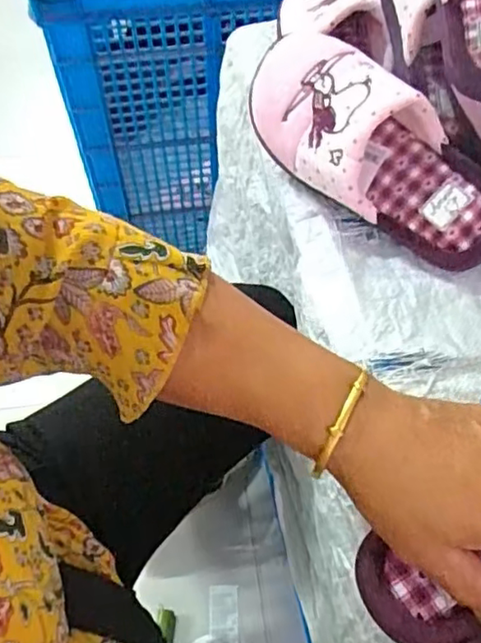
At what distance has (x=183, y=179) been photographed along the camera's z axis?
95.7cm

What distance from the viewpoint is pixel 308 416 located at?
304 millimetres

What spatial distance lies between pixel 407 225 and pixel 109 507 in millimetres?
362

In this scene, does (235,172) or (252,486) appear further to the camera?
(252,486)

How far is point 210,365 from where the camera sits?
30.9 centimetres

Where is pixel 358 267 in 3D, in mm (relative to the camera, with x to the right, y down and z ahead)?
(93, -43, 485)

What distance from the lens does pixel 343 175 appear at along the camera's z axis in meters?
0.46

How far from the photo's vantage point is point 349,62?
474mm

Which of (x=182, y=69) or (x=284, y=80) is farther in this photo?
(x=182, y=69)

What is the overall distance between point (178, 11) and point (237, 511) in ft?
2.19

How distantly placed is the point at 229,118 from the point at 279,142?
0.14m

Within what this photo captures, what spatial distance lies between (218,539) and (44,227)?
0.68 metres

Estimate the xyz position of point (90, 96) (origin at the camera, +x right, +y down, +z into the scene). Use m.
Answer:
(-0.200, -0.300, 0.824)

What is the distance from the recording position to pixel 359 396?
30.7 centimetres

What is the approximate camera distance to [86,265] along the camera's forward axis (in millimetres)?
305

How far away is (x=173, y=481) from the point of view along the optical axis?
1.863 feet

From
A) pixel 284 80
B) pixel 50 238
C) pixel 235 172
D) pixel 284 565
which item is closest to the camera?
pixel 50 238

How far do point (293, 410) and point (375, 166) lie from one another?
0.26 metres

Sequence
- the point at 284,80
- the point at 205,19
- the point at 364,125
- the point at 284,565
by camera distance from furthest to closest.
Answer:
the point at 284,565
the point at 205,19
the point at 284,80
the point at 364,125

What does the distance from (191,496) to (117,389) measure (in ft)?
0.93

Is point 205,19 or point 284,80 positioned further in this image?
point 205,19

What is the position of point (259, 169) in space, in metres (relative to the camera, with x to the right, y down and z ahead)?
(0.019, -0.149, 0.602)

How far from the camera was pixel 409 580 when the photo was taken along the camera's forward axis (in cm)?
32.6
